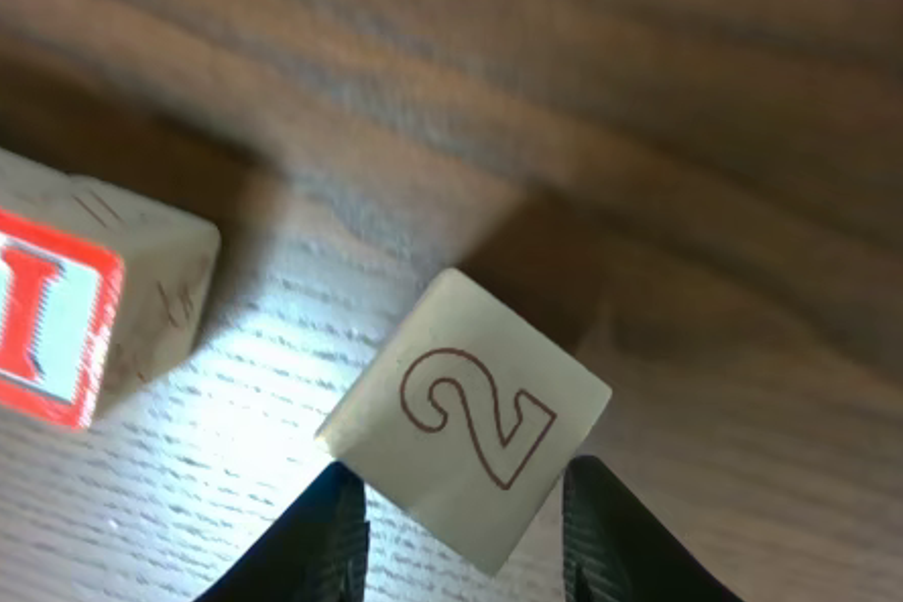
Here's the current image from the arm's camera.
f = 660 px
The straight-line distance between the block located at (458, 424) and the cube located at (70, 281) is 6.0 cm.
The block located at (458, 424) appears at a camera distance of 9.2 cm.
